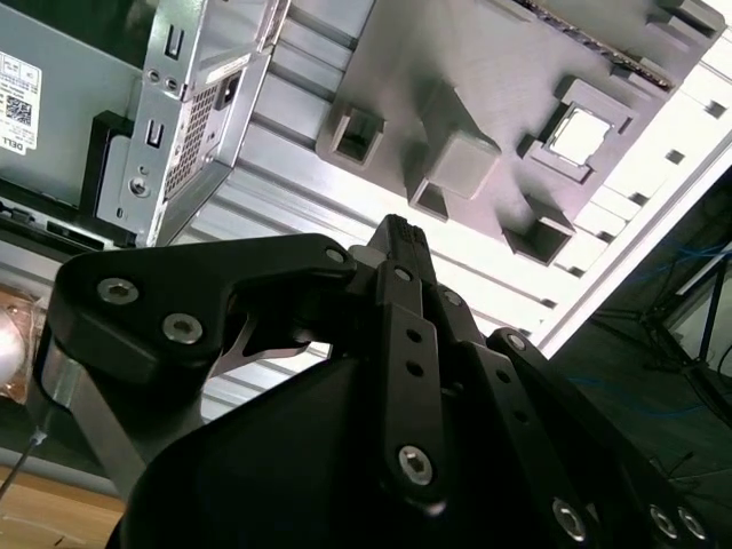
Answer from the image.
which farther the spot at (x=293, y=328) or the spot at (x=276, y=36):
spot at (x=276, y=36)
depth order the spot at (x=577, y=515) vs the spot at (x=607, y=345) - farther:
spot at (x=607, y=345)
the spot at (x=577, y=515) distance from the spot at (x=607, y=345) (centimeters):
163
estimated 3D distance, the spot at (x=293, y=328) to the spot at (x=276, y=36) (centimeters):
26
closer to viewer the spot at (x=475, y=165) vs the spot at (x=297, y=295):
spot at (x=297, y=295)
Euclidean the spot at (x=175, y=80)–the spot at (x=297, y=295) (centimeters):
11
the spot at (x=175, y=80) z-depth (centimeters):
17
